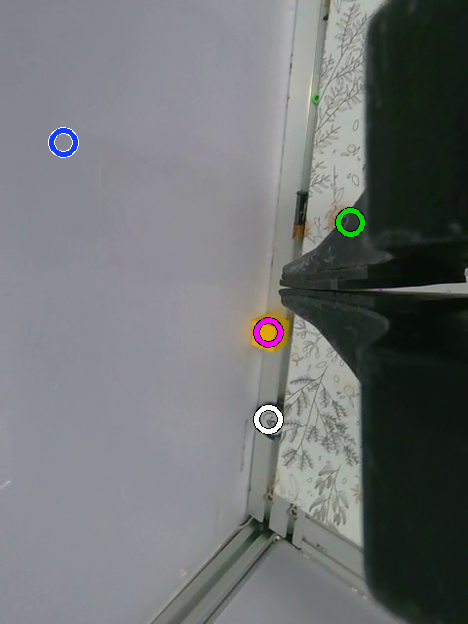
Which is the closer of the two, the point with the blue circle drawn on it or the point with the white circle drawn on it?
It looks like the point with the blue circle drawn on it is nearer.
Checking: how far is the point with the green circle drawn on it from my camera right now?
About 82 millimeters from the camera.
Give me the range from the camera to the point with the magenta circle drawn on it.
I'd say 383 millimeters.
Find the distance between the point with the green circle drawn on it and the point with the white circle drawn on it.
Around 375 millimeters, point to point.
